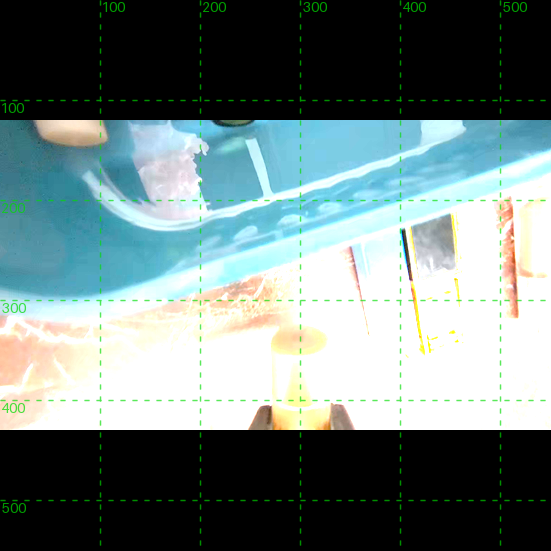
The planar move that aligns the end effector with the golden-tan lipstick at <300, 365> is zero centimetres left and three centimetres up.
